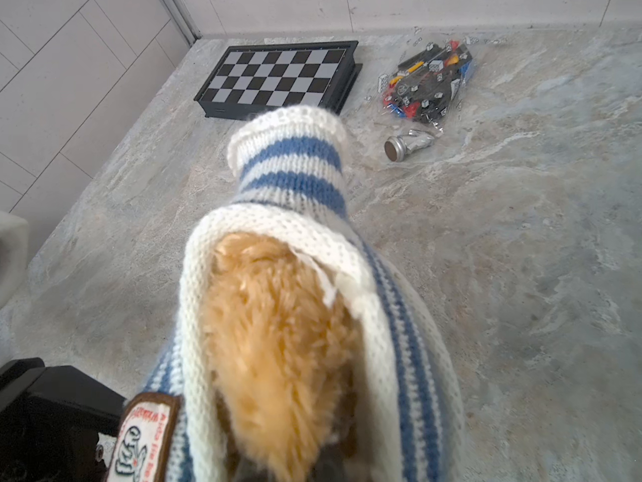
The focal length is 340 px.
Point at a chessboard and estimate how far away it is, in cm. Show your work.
Position in the image: (262, 78)
Endpoints: (203, 84), (355, 77)
Apparent size = √((355 - 203)² + (84 - 77)²) = 152 px
Real size ≈ 25.6 cm
Distance from the camera = focal length × real size / apparent size = 340 × 25.6 / 152 = 57.3 cm
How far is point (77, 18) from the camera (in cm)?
62.3
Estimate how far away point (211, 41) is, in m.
0.730
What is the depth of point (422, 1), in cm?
49.7
